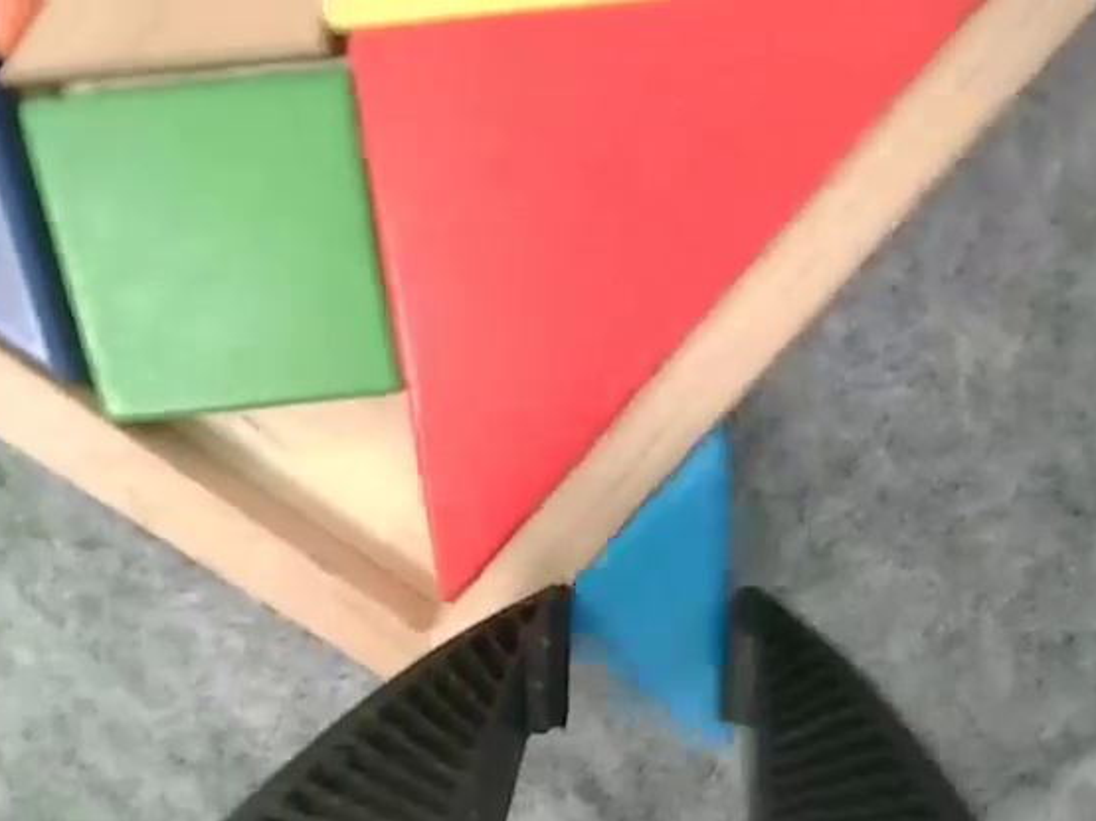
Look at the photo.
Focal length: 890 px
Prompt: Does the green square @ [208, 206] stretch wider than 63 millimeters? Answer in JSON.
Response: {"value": false}

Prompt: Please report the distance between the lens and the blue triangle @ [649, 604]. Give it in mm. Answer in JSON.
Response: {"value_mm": 119}

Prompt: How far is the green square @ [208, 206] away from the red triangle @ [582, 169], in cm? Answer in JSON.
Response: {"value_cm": 4.2}

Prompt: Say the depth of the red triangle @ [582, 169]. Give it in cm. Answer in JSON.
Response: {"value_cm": 9.9}

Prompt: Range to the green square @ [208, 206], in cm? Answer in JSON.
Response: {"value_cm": 10.1}

